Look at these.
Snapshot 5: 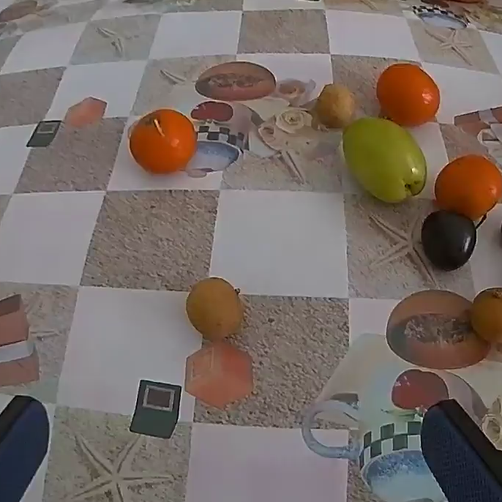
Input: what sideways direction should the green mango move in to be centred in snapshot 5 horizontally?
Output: Left.
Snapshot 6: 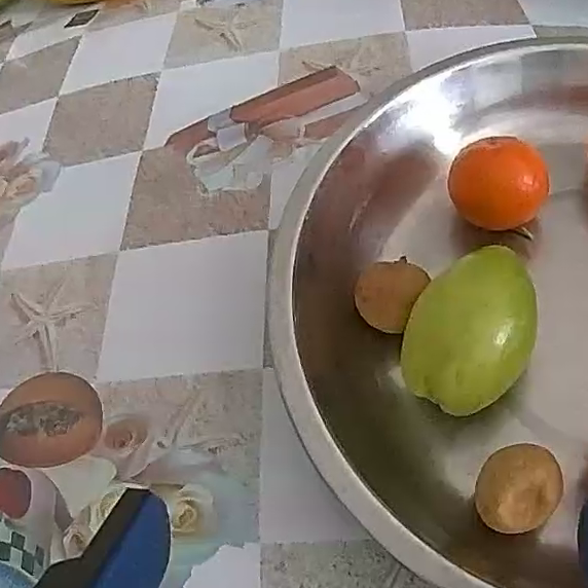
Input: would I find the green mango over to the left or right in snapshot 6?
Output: Right.
